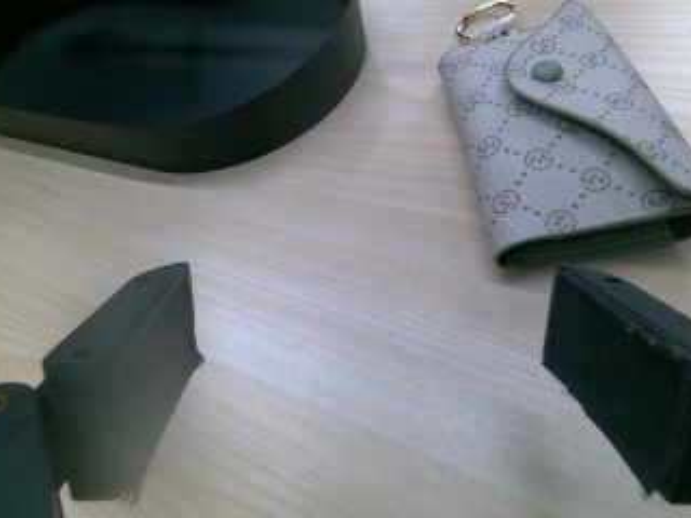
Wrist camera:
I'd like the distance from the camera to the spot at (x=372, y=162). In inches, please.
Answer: 7.9 inches
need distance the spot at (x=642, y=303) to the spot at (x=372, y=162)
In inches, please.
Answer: 5.3 inches
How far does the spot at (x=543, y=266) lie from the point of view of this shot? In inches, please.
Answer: 6.2 inches
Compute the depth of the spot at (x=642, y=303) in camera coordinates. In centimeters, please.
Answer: 8.1 centimeters
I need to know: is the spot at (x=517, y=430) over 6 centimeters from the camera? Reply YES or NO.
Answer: YES
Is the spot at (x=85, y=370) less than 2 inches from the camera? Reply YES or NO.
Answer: NO
